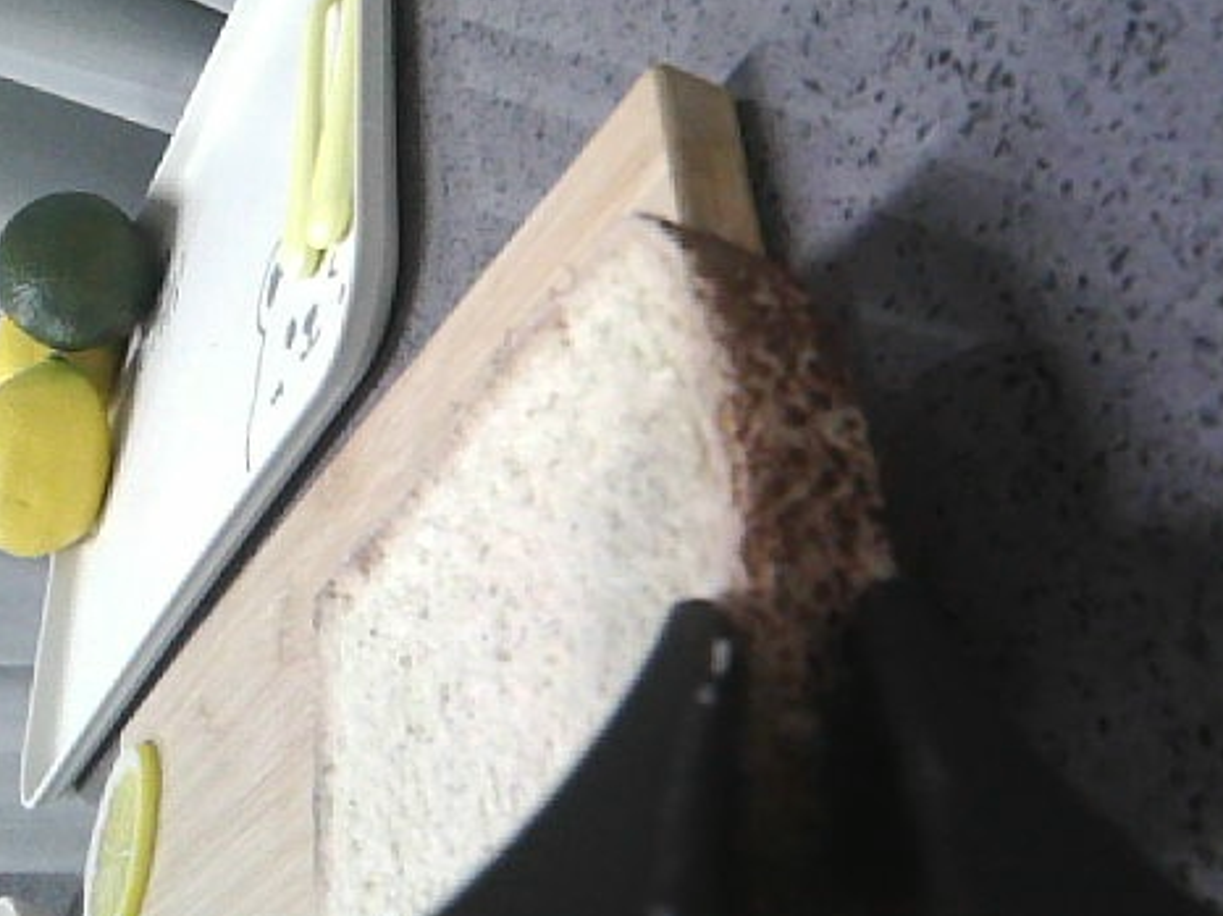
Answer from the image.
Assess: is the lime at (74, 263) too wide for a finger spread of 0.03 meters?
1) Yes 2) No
1
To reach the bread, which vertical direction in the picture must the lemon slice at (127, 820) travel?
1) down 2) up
2
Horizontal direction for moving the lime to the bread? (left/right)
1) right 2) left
1
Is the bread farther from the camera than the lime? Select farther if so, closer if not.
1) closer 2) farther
1
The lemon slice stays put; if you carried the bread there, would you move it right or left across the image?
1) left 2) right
1
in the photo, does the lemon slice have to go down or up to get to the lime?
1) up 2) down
1
